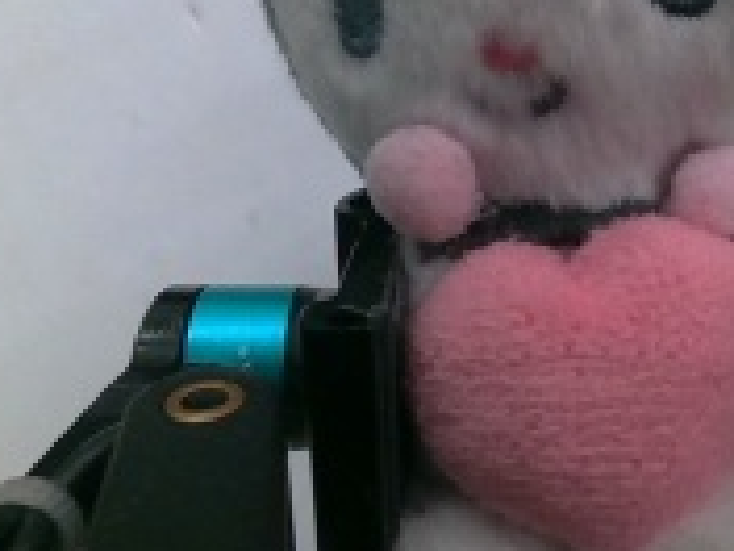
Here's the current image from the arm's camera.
1. How much distance separates the camera from the spot at (369, 160)? Tell me briefly.
Depth: 66 millimetres.
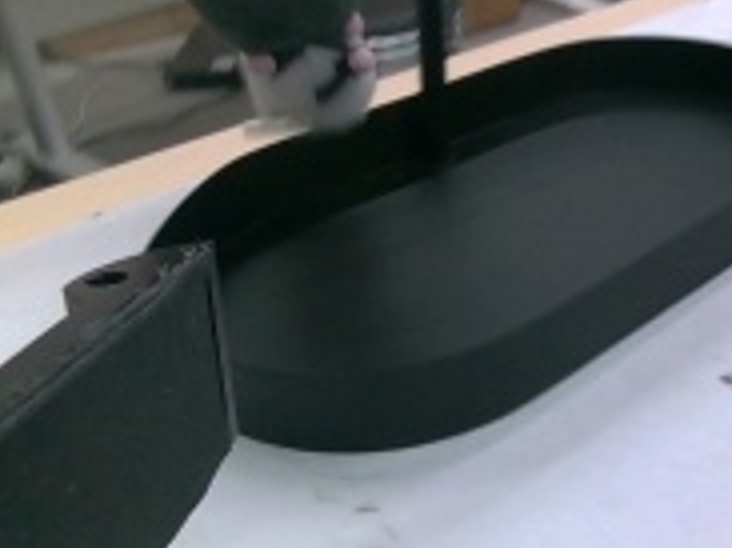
2. How much distance separates the camera from the spot at (2, 122)? Tell me briefly.
Depth: 2022 millimetres.
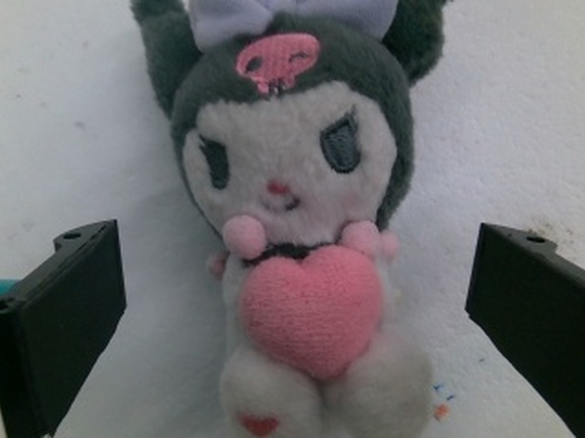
3. How much distance separates the camera from the spot at (412, 157)? Tell me briefly.
Depth: 94 millimetres.
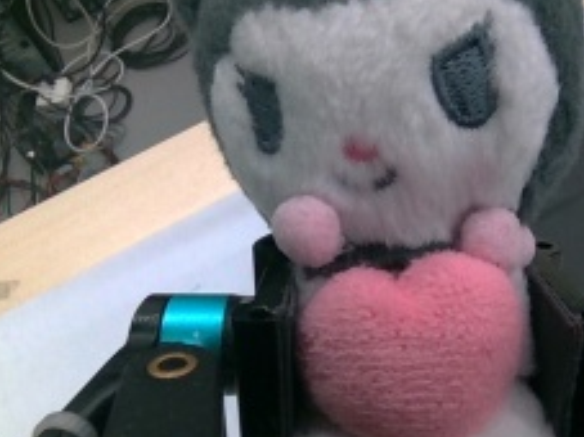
4. How much distance separates the camera from the spot at (273, 435)? Tell me briefly.
Depth: 67 millimetres.
